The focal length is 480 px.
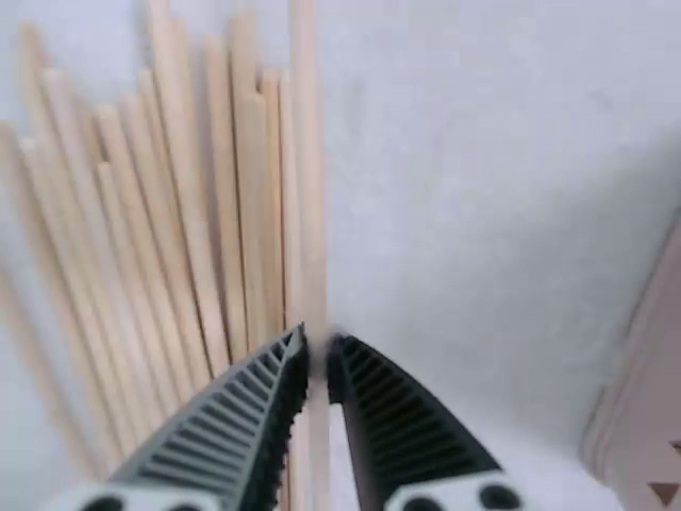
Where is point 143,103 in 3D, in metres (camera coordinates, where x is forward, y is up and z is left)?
(0.124, 0.039, 0.051)

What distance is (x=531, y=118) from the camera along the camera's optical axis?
0.133 m

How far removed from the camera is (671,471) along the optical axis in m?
0.133

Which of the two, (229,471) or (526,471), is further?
(526,471)

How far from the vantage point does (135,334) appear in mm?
146

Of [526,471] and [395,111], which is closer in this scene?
[395,111]

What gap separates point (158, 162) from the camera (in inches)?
5.10

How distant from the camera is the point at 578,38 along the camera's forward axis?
0.125 m

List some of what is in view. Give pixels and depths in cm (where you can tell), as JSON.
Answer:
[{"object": "outer chopstick", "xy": [306, 161]}, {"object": "wooden chopsticks", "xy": [181, 212], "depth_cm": 13.3}]

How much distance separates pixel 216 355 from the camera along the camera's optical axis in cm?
14.7

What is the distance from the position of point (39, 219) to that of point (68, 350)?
45mm

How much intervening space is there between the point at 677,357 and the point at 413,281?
82 mm

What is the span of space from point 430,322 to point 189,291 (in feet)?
0.249

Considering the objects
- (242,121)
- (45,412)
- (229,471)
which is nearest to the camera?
(229,471)

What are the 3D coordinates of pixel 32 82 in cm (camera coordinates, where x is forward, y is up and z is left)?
(12.9, 4.7, 8.2)

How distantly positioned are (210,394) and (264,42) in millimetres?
88

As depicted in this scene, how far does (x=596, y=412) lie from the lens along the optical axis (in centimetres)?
16.7

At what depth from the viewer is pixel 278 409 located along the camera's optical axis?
0.101 metres
